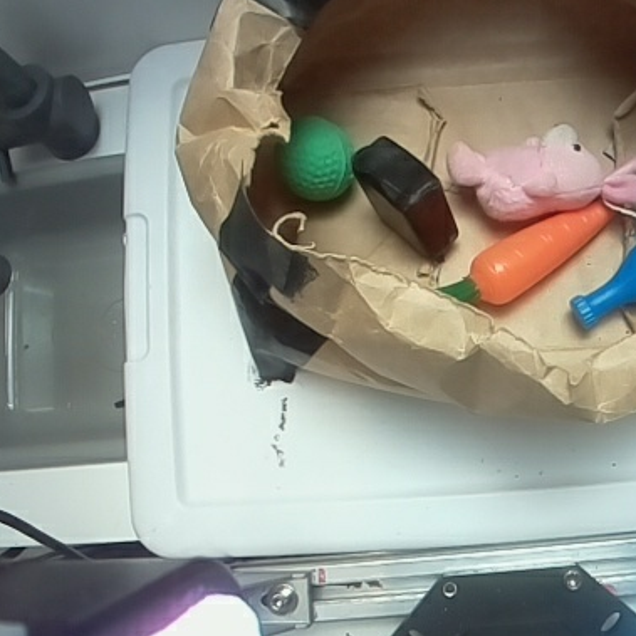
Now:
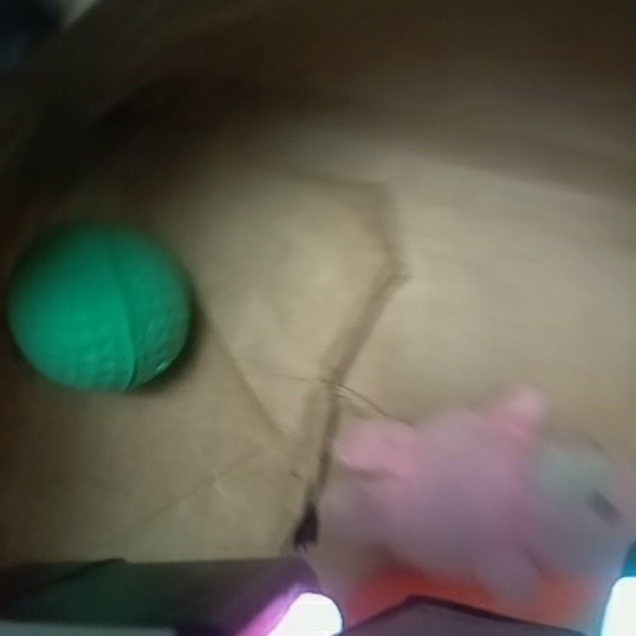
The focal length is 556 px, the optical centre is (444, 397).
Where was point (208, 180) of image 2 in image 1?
[335, 107]
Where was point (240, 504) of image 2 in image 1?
[393, 252]
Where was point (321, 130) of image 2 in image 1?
[381, 70]
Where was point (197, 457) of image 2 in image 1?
[365, 236]
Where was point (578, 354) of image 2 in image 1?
[530, 129]
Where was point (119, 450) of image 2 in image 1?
[324, 246]
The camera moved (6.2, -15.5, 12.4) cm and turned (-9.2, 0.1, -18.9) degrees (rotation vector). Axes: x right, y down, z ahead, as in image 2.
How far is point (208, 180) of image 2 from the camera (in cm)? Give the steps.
Same point in image 1: (335, 107)
Lens distortion: too large to triangulate
Depth by eye ≈ 13.9 cm
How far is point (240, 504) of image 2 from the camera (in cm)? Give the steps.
Same point in image 1: (393, 252)
Lens distortion: small
Corrected for the turn = (393, 252) rotated by (9.2, -0.1, 18.9) degrees = (457, 144)
Disparity in y = 144 - 504 = -360 px
Pixels from centre = 144 - 397 = -253 px
Depth = (focal length * move down - pixels from centre * move ahead) / disparity = (556 * (-15.5) - (-253) * 12.4) / (-360) = (-8618 - (-3137.2)) / (-360) = -5480.8 / (-360) = 15.2 cm
